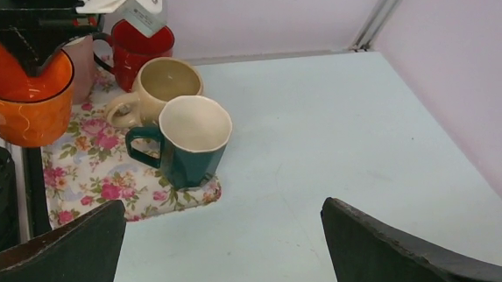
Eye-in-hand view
If a scanner swept across the photo starting from its left edge, which would it reach first, the orange mug at (27, 109) or the cream mug at (166, 78)?
the orange mug
Which edge of the photo, left or right, is the cream mug at (166, 78) farther from?
right
If the teal mug at (193, 134) were in the middle of the frame, which direction, left or right, would the camera turn to put the orange mug at (27, 109) there instead?
left
